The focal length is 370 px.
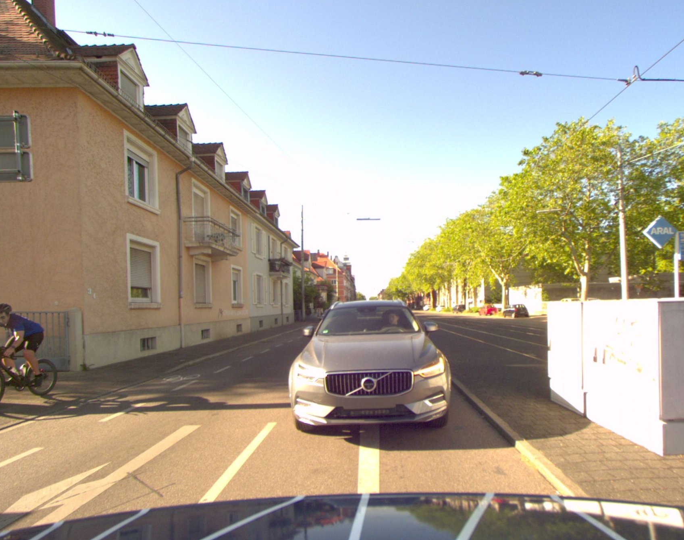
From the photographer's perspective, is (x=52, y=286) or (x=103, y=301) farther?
(x=103, y=301)

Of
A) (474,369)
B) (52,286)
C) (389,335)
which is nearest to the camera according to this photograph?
(389,335)

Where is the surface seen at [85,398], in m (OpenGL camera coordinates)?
(-5.07, -2.58, -7.40)

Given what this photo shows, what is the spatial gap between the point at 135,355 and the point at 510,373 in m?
10.7

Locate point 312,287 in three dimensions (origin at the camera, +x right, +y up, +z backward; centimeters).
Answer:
(-327, -216, -4285)

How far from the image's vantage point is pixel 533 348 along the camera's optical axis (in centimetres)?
1159

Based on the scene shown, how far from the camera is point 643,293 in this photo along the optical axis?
4107 centimetres

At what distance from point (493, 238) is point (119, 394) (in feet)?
145

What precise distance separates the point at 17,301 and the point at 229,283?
10054 millimetres

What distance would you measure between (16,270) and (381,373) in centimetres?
1052

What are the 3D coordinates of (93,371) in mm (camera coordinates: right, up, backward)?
(-6370, -2636, -9659)

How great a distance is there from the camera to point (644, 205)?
2522cm

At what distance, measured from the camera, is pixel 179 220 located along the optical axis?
14.9 metres

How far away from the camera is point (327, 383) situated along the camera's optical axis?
3.75 meters

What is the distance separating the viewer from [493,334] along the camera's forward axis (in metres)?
17.0

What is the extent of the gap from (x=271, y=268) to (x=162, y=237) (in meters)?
14.2

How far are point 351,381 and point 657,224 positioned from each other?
2804 cm

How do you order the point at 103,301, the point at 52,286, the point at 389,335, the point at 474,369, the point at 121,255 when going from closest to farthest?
the point at 389,335 → the point at 474,369 → the point at 52,286 → the point at 103,301 → the point at 121,255

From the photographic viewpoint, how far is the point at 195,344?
604 inches

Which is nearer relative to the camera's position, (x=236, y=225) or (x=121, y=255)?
(x=121, y=255)

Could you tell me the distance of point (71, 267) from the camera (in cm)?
973

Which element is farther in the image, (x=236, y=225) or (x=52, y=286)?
(x=236, y=225)

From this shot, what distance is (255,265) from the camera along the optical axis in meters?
24.0
